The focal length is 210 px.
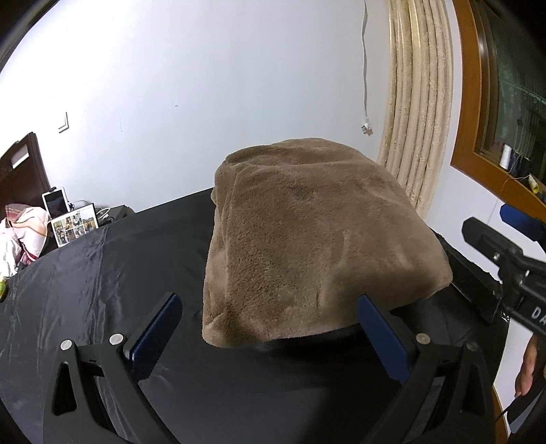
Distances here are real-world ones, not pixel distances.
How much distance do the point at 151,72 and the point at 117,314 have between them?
973mm

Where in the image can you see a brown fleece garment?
[307, 232]

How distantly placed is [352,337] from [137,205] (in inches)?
45.19

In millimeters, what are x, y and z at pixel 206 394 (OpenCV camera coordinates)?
(-66, 173, 169)

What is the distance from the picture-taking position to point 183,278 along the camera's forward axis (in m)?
0.301

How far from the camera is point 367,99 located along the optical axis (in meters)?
0.877

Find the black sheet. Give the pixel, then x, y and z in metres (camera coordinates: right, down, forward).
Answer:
(102,273), at (-0.315, 0.077, 0.302)

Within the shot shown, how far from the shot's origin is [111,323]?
22.6 centimetres

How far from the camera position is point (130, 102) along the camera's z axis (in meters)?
0.677

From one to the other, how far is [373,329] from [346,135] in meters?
1.129

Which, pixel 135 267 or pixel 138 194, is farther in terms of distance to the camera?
pixel 138 194

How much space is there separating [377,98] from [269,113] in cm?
63.1

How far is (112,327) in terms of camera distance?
22.1 cm

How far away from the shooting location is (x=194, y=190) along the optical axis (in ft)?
3.316

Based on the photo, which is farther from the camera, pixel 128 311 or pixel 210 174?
pixel 210 174

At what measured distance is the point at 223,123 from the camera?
0.854 metres

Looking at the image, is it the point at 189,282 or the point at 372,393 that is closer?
the point at 372,393

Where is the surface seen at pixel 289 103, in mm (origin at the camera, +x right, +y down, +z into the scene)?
(97, -605, 853)

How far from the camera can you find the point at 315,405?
156mm
